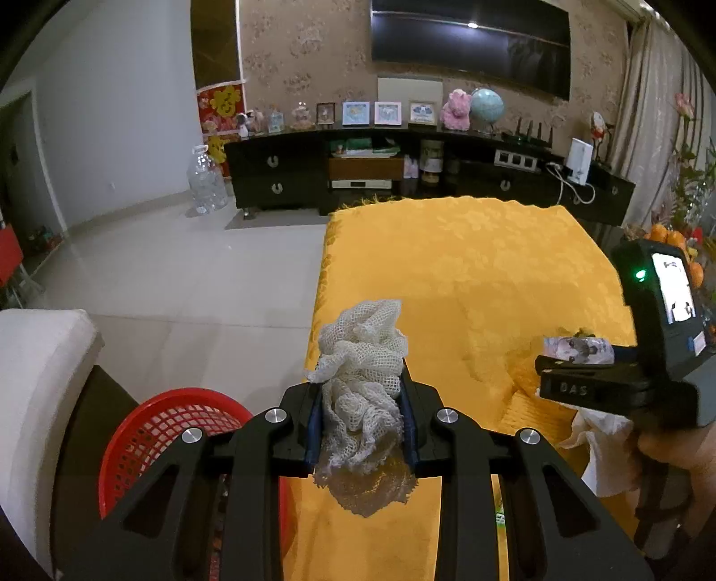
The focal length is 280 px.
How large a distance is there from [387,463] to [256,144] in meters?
1.344

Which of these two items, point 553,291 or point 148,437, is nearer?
point 148,437

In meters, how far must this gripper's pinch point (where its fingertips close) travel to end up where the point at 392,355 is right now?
0.035

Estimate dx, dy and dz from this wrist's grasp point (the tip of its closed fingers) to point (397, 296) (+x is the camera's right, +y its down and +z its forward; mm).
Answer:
(45, -37, 191)

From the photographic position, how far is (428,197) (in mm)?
1352

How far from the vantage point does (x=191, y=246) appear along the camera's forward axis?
3.975ft

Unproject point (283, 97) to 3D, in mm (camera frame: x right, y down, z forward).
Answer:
(-441, -1172, 1263)

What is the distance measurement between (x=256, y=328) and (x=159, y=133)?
5.772ft

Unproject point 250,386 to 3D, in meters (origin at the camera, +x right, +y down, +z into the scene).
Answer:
(-0.284, 0.232, 0.661)

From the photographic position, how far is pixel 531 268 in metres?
0.361

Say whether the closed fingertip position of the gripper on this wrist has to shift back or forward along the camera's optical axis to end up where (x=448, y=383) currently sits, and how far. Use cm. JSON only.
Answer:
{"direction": "forward", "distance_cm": 10.4}

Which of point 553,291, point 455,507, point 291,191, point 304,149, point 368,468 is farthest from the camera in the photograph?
point 291,191

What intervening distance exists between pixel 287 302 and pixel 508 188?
3.642ft

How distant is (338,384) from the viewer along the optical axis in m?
0.090

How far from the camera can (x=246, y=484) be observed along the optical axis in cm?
4.9

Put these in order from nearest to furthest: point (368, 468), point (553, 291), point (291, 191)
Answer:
point (368, 468), point (553, 291), point (291, 191)

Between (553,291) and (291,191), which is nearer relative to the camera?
(553,291)

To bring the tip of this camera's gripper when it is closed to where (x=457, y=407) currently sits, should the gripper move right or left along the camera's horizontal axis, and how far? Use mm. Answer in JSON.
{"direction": "right", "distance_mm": 85}

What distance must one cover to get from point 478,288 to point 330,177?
1122 mm

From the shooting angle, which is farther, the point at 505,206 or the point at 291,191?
the point at 291,191

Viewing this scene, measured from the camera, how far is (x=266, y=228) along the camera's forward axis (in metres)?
1.270

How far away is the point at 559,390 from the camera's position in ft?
0.463

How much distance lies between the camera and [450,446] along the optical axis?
0.066m

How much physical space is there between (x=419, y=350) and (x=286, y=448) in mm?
212

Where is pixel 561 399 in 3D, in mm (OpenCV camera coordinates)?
(134, 67, 138)

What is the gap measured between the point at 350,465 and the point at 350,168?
132.4 cm

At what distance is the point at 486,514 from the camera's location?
4.0 cm
